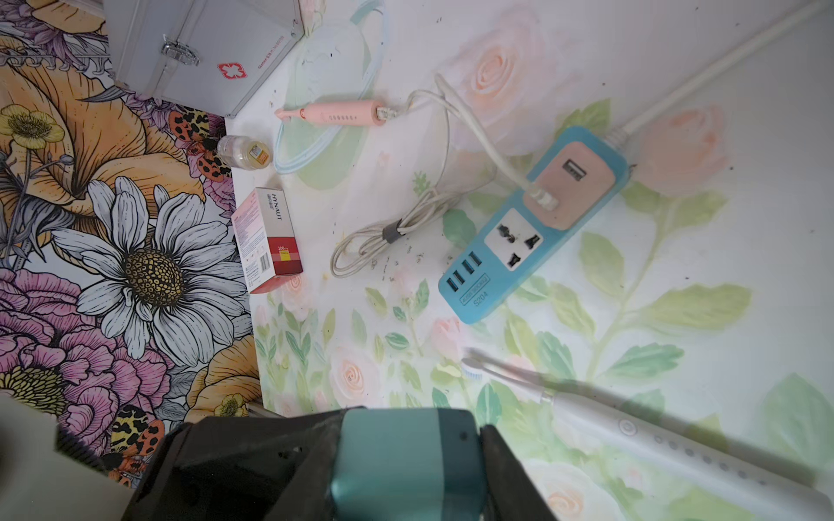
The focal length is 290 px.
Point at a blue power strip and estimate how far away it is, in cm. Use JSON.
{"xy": [479, 281], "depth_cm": 25.1}
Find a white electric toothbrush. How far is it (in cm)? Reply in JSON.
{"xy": [751, 487], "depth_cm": 16.8}
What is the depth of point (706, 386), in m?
0.192
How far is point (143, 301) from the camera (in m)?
0.510
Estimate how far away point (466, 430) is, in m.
0.081
